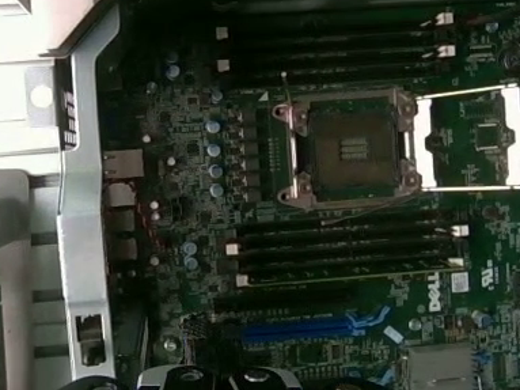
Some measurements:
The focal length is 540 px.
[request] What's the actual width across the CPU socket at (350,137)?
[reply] 0.082 m.
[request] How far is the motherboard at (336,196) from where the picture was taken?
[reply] 0.351 m.
